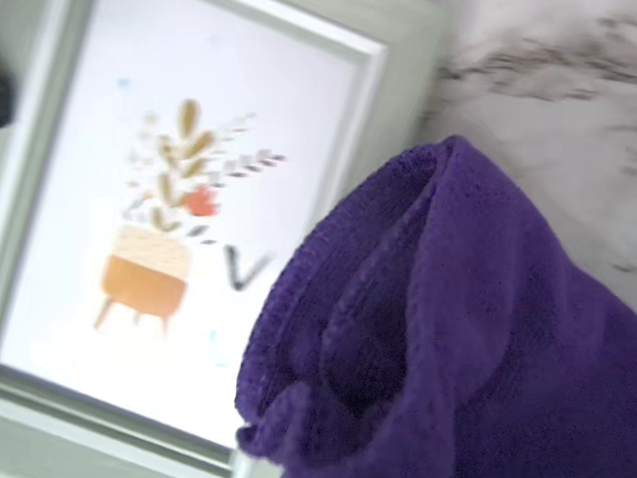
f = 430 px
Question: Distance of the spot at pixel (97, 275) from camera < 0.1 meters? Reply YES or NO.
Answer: NO

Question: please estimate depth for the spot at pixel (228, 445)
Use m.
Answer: 0.18 meters

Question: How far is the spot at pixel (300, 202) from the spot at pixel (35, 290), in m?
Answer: 0.10 meters

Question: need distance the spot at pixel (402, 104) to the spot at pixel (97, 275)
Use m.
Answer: 0.13 meters

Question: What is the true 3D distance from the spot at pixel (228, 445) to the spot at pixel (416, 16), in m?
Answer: 0.17 meters

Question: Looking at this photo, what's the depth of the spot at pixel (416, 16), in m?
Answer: 0.15 meters

